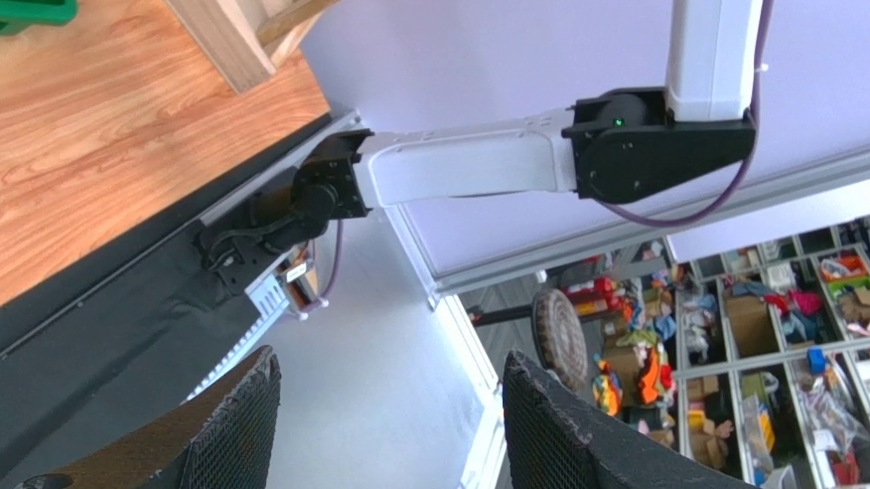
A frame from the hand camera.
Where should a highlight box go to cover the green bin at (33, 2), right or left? Left
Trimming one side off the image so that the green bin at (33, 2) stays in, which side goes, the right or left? Right
